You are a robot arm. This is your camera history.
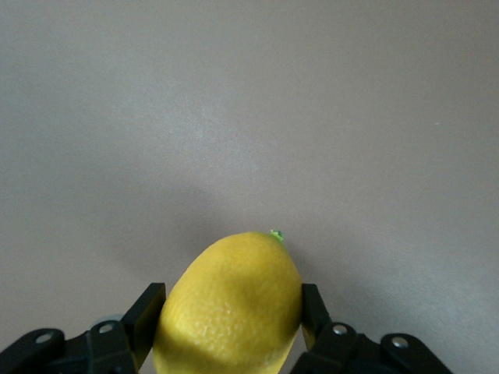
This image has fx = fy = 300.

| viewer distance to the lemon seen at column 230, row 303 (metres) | 0.12 |
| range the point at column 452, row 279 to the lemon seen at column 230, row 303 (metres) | 0.20 |
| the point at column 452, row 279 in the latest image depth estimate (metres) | 0.23 |
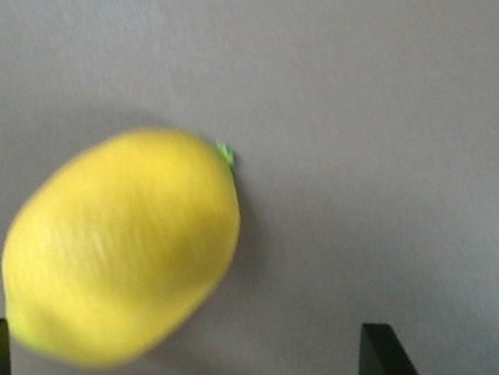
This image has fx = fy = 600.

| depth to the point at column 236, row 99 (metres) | 0.23 |
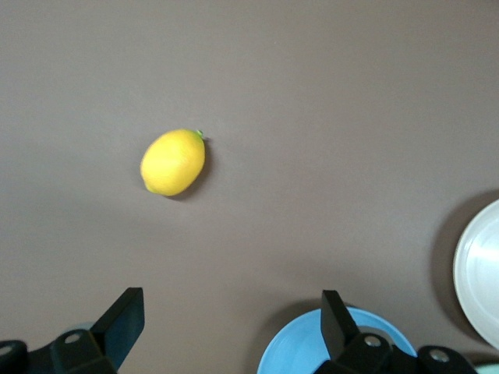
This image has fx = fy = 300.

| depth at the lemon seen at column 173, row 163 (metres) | 0.34 |
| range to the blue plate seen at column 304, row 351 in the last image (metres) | 0.37 |
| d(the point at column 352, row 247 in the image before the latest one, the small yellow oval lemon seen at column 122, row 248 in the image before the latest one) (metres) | 0.10 |
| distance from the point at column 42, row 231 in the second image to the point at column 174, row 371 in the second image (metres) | 0.09 |
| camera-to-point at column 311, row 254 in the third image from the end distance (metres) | 0.24 |
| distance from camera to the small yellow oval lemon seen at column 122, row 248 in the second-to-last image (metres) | 0.18 |
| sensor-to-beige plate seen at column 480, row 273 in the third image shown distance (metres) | 0.36 |
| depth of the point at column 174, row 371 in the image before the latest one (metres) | 0.24 |
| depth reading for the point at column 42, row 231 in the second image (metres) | 0.18 |
